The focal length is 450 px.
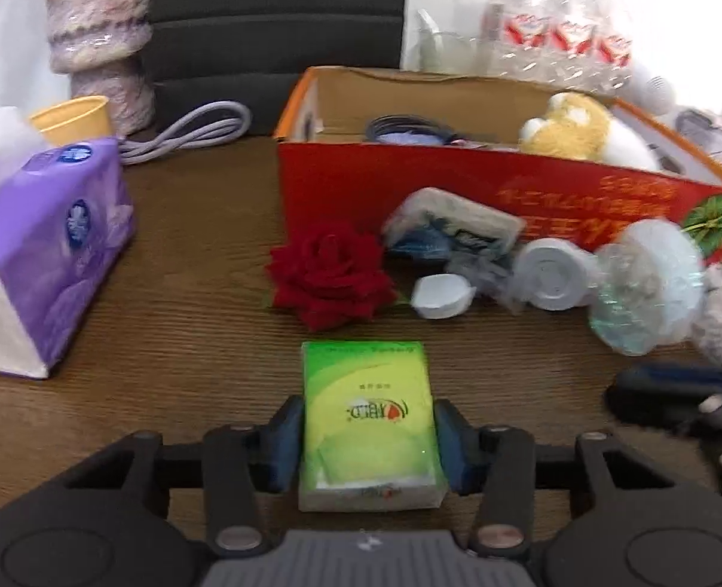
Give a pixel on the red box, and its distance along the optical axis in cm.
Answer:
(493, 185), 22.2 cm

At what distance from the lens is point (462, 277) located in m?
0.23

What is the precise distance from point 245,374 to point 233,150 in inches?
10.87

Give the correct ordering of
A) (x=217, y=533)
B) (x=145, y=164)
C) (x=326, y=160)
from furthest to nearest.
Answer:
(x=145, y=164) > (x=326, y=160) > (x=217, y=533)

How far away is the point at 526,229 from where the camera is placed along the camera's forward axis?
0.24 m

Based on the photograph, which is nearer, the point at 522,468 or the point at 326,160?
the point at 522,468

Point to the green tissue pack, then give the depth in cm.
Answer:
[367,424], 13.8 cm

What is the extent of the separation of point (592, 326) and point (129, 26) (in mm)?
506

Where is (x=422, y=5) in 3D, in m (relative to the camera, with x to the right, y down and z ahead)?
(0.072, -0.350, 0.458)

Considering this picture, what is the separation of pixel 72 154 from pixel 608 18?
1.899 feet

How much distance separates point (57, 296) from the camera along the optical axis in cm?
18.3

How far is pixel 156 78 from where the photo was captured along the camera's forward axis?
39.2 centimetres

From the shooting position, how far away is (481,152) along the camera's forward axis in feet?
0.69

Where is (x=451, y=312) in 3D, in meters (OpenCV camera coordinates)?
(0.045, 0.009, 0.219)

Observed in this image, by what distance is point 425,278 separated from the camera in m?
0.23

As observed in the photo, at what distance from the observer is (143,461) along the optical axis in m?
0.08

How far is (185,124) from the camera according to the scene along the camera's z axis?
376 mm

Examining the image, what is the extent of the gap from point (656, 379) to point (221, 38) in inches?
17.59

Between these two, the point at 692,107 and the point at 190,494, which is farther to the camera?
the point at 692,107
